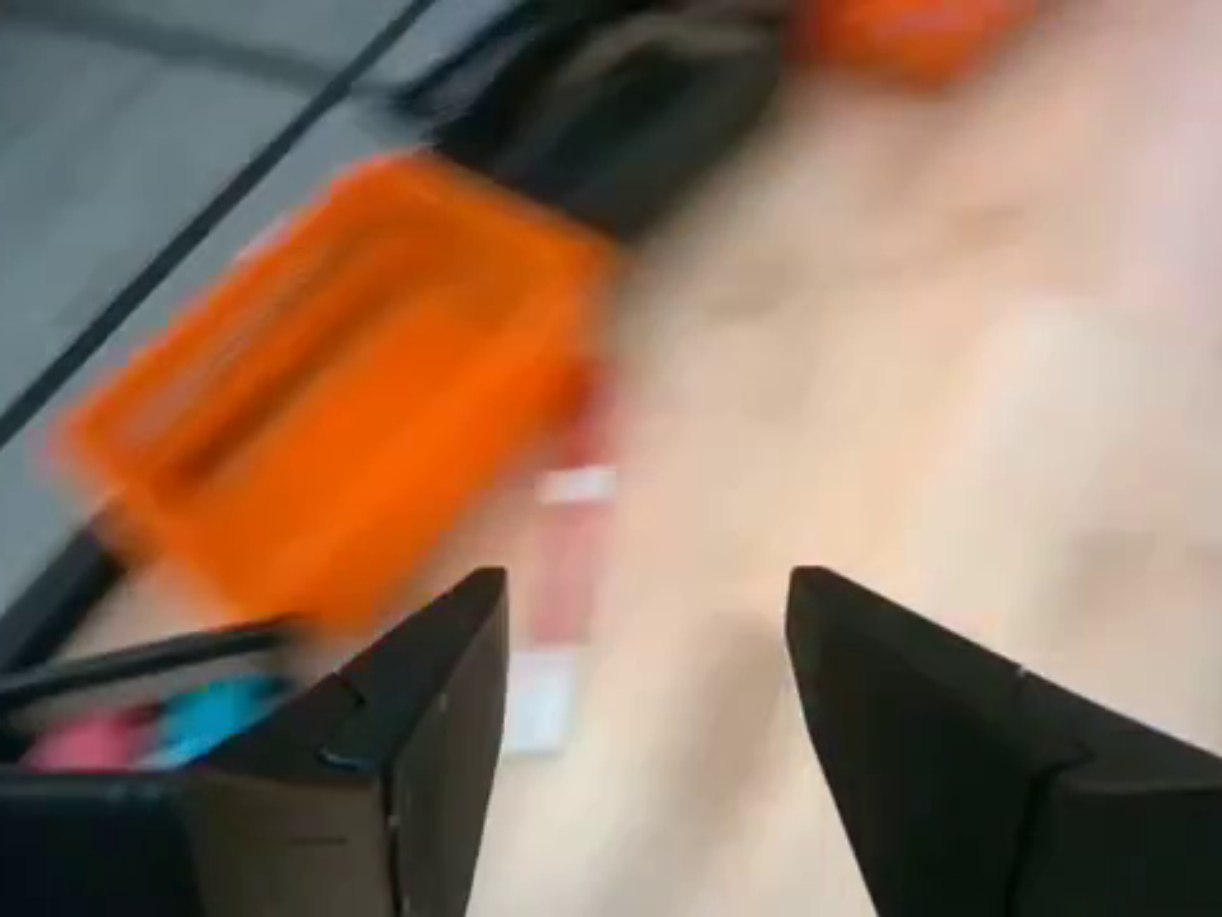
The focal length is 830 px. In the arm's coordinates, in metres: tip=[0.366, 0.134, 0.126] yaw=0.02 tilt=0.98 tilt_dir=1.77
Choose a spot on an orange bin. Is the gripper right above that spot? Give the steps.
Orange bin: pixel (288, 444)
Going straight down, the gripper lands at: (747, 820)
Offset right in the picture ~ -0.153 m
Offset up in the picture ~ 0.136 m
Picture right, in the arm's axes = (cos(yaw), sin(yaw)) = (cos(0.02), sin(0.02)) = (1.000, 0.020)
Picture up, in the arm's axes = (-sin(yaw), cos(yaw)) = (-0.020, 1.000)
Move = offset right * picture right + offset up * picture up = -0.153 * (1.000, 0.020) + 0.136 * (-0.020, 1.000) = (-0.156, 0.133) m
New position = tip + move = (0.366, 0.134) + (-0.156, 0.133) = (0.210, 0.267) m
Distance to move = sqrt((-0.156)**2 + 0.133**2) = 0.205 m
Lined up (within 0.02 m)? 0.205 >= 0.02, so no
